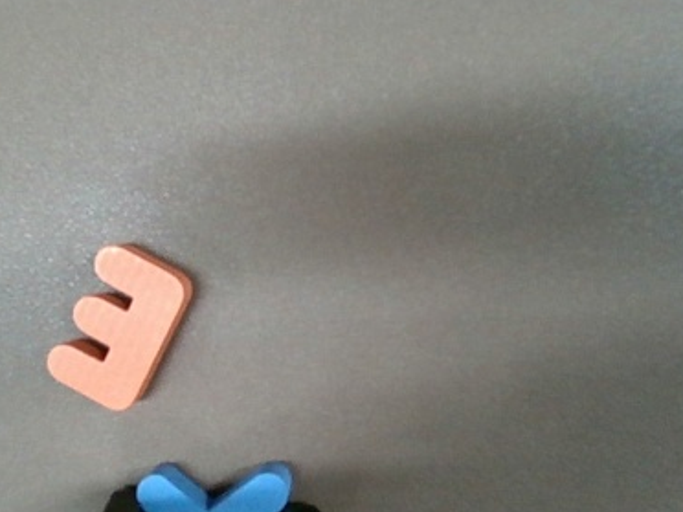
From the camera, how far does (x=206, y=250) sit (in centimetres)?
15.5

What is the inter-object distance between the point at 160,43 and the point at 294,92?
31 mm

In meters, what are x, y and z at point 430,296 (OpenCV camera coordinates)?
(0.019, 0.009, 0.157)

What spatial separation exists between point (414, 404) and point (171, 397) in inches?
2.13

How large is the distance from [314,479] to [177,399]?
0.118 feet

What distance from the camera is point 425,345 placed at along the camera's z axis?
0.157m

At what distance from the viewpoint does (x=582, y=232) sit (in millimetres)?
157

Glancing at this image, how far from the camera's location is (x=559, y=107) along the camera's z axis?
15.6 centimetres

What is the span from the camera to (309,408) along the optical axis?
15.7 centimetres

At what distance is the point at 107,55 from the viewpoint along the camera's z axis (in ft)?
0.499

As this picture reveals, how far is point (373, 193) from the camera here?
15.5 centimetres

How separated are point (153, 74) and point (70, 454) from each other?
88 mm

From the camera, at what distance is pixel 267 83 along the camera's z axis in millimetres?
154

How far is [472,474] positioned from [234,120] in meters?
0.094

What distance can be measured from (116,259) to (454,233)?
0.072 metres

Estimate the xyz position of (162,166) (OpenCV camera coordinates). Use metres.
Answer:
(-0.039, -0.020, 0.154)

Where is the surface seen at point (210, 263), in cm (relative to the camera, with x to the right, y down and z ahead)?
(-2.9, 0.2, 15.5)

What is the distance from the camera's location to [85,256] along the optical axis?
154mm
